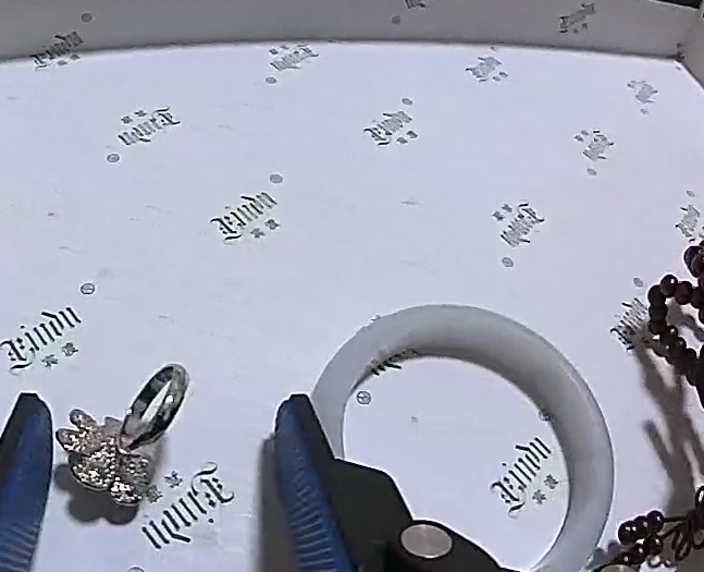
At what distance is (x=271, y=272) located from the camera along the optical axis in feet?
0.511

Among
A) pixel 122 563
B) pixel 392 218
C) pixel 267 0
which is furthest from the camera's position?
pixel 267 0

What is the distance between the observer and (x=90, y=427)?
0.384 feet

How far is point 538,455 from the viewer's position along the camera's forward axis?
143mm

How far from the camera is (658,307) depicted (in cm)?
16.7

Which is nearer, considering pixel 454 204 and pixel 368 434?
pixel 368 434

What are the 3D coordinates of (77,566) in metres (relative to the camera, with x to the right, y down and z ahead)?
(-0.046, 0.051, 0.106)

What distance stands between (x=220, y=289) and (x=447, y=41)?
5.57 inches

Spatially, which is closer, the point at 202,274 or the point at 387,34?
the point at 202,274

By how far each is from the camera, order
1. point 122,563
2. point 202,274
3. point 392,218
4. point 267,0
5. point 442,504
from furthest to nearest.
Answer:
point 267,0 → point 392,218 → point 202,274 → point 442,504 → point 122,563

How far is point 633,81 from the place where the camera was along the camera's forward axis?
256 mm

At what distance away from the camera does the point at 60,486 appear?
0.373 ft

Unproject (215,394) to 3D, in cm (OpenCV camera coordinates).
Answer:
(-2.7, 2.2, 13.4)

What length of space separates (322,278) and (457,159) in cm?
6.5

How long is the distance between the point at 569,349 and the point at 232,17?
14.3 centimetres

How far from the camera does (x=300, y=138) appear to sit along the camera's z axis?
0.187 meters

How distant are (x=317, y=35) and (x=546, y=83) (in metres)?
0.088

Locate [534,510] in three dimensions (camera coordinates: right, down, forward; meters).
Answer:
(0.041, 0.047, 0.135)

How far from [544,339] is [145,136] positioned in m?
0.118

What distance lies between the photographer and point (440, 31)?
0.761 ft

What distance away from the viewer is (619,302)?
0.177 meters

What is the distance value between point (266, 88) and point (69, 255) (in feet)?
0.277
